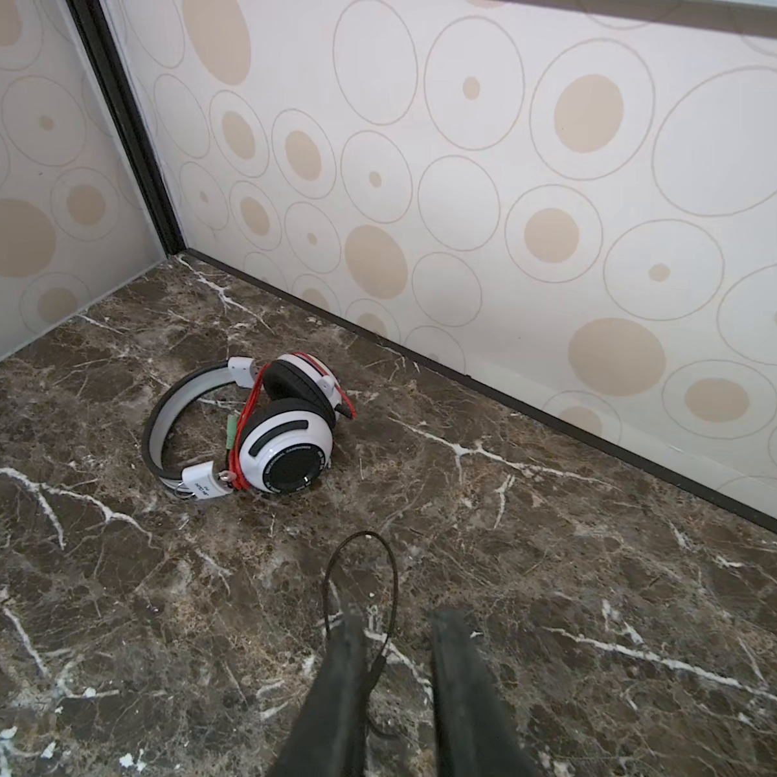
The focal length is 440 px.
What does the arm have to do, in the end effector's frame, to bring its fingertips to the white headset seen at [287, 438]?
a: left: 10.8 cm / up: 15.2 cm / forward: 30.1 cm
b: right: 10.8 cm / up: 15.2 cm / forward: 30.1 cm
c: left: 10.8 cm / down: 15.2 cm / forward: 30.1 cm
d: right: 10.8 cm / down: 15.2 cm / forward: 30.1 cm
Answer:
c
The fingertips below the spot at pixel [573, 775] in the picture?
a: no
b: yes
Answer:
a
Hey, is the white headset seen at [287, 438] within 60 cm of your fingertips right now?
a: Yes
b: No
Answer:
a
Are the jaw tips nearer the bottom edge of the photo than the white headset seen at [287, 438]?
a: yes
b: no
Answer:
a
